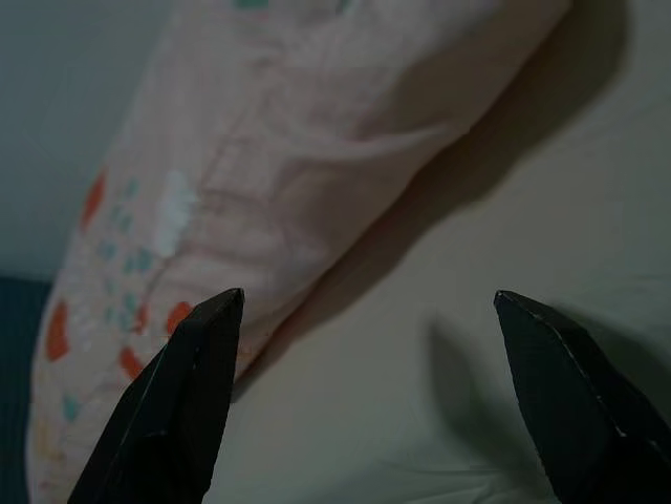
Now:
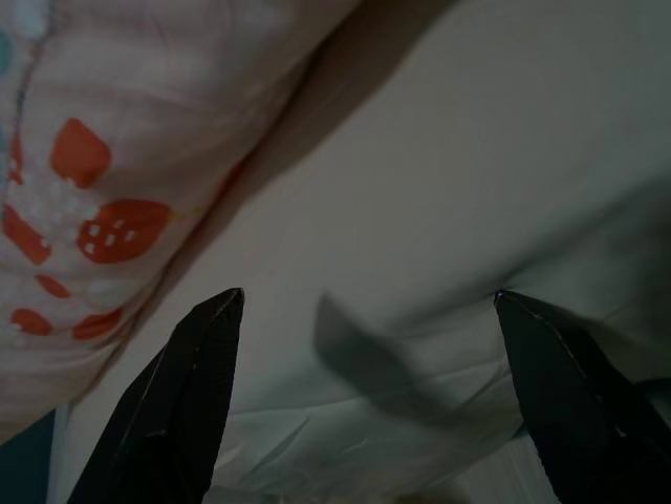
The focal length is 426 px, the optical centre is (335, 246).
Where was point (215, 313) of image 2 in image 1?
on the gripper
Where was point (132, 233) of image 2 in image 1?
moved
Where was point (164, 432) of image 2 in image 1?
on the gripper
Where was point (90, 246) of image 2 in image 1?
moved
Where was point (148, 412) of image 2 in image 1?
on the gripper
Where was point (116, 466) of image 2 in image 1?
on the gripper
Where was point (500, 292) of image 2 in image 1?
on the gripper
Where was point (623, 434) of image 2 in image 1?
on the gripper
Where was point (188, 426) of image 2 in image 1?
on the gripper
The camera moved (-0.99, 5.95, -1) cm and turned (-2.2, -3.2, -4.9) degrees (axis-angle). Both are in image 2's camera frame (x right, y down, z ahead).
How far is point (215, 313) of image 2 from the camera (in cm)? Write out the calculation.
In image 1: it moves with the camera, so can't triangulate
Depth by eye ≈ 9.3 cm
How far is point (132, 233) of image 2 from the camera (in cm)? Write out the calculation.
In image 1: it moved, so can't triangulate
Depth by eye ≈ 17.0 cm
